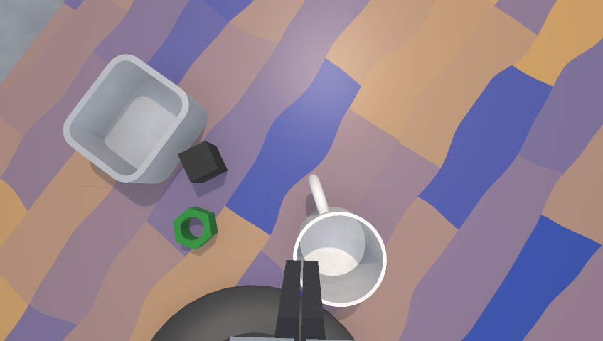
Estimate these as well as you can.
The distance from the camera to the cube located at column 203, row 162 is 28 cm.
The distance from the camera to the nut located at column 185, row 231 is 29 cm.
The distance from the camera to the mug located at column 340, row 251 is 29 cm.
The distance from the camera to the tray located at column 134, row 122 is 31 cm.
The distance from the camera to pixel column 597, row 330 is 28 cm.
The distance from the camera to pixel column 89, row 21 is 33 cm.
